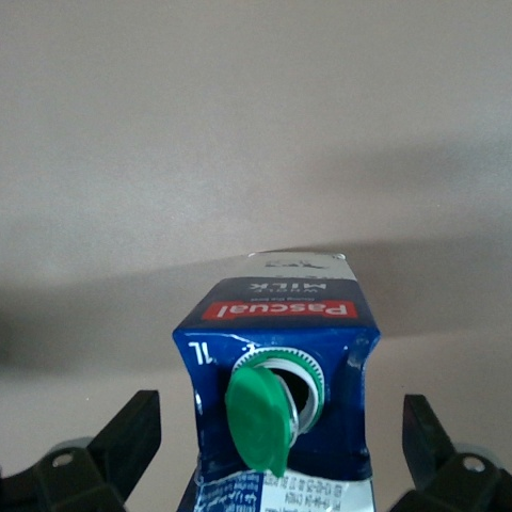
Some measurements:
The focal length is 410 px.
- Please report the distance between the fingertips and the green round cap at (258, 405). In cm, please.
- 4.6 cm.
